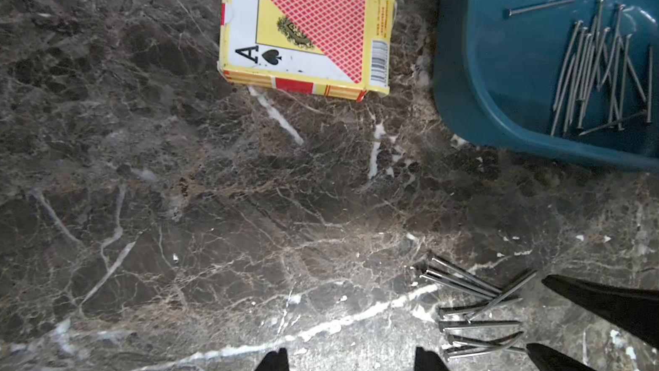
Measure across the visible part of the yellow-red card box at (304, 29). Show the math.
Actual size: about 10.6 cm
Edge pixels: (220, 18), (390, 42)
Size in pixels = sqrt((390 - 220)^2 + (42 - 18)^2) = 172 px
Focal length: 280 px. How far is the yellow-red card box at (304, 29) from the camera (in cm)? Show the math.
Distance from the camera = focal length * actual size / size in pixels = 280 * 10.6 / 172 = 17.3 cm
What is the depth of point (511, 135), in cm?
15.7
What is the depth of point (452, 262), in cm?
22.1
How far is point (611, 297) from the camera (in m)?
0.13
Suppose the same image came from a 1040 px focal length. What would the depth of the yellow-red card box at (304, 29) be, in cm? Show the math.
Distance from the camera = focal length * actual size / size in pixels = 1040 * 10.6 / 172 = 64.1 cm
